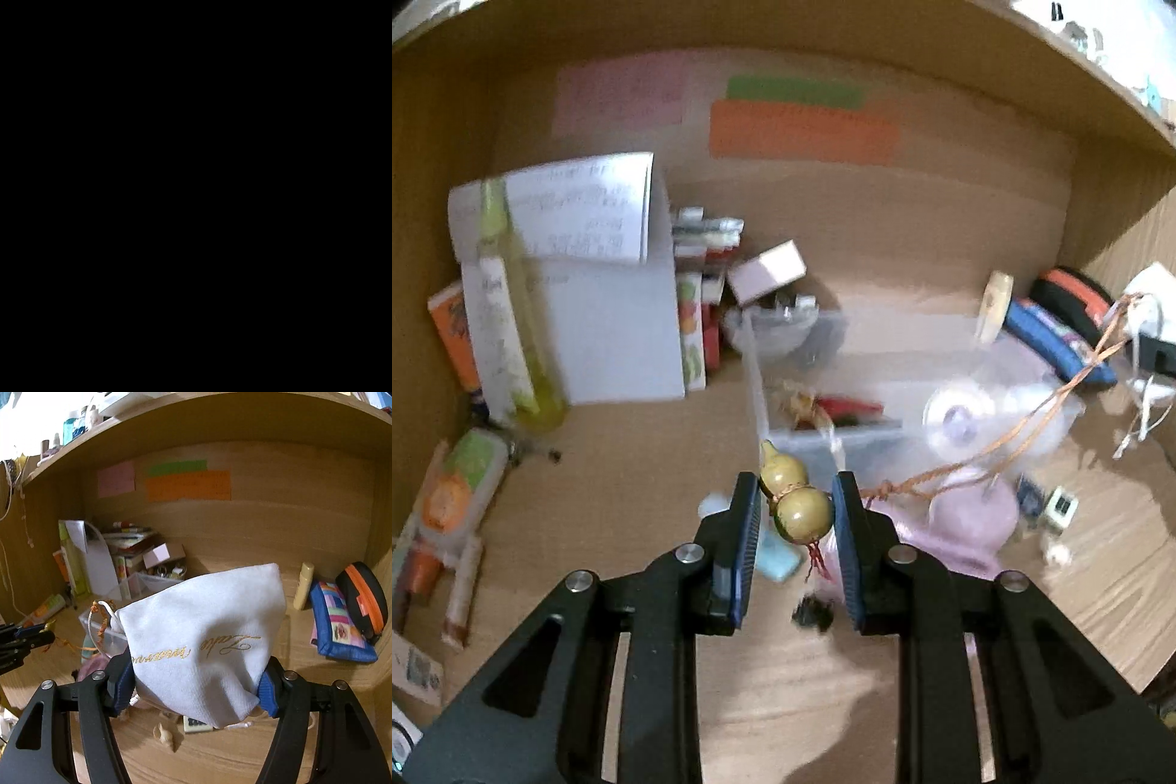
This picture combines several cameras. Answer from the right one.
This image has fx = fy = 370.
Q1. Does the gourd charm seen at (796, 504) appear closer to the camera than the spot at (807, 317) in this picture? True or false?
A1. true

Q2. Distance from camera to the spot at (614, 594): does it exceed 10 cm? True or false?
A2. false

